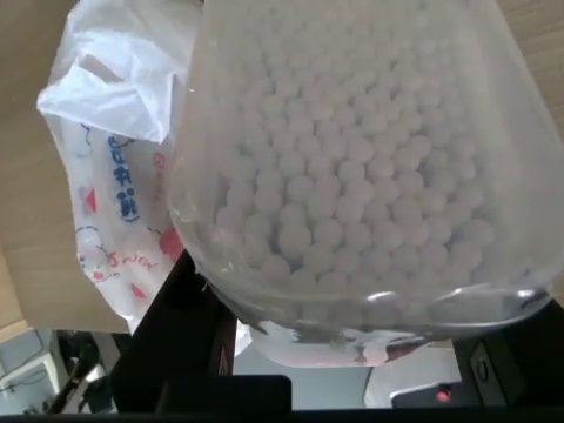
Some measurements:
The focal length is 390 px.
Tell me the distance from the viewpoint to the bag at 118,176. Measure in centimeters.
approximately 40 cm
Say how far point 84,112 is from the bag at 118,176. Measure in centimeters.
approximately 8 cm
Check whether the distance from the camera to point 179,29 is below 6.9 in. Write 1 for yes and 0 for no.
0
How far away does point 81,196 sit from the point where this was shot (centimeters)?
approximately 38 cm
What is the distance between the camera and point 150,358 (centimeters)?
approximately 7 cm
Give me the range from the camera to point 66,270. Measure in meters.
approximately 0.54 m
